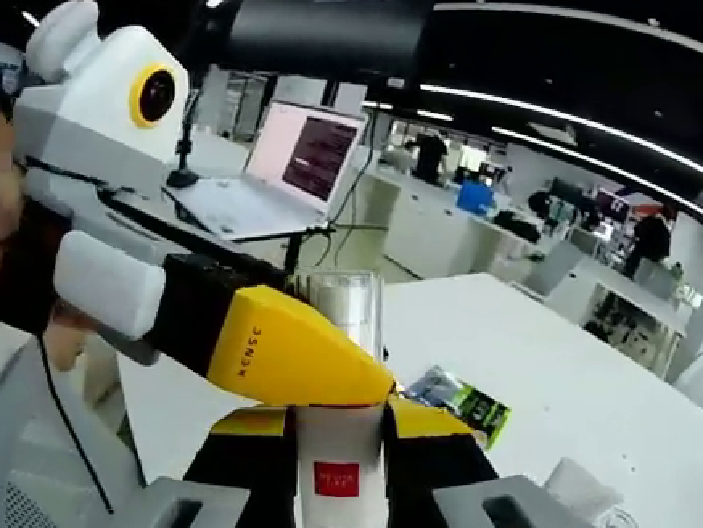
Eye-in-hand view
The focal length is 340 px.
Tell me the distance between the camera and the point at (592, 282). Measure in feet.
Judging by eye, the point at (592, 282) is 6 ft from the camera.
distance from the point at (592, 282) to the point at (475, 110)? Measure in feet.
The distance of the point at (592, 282) from the point at (475, 110) is about 14 ft.
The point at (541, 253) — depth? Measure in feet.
Along the camera's viewing axis, the point at (541, 253) is 7 ft out.
